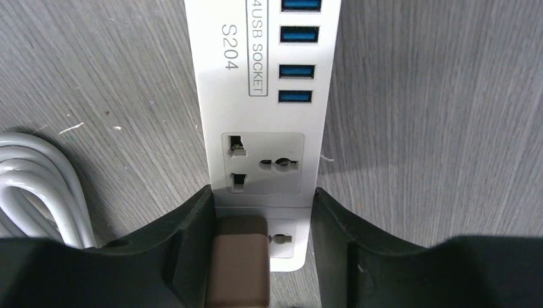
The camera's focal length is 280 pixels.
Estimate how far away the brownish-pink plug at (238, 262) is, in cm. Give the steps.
Physical size ≈ 2.5 cm
Edges: (210, 262), (269, 262)
Size in pixels = 269 - 210 = 59 px
Distance = focal length × physical size / size in pixels = 280 × 2.5 / 59 = 11.9 cm
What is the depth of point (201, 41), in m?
0.09
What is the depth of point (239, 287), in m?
0.11
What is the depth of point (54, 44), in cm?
12.0
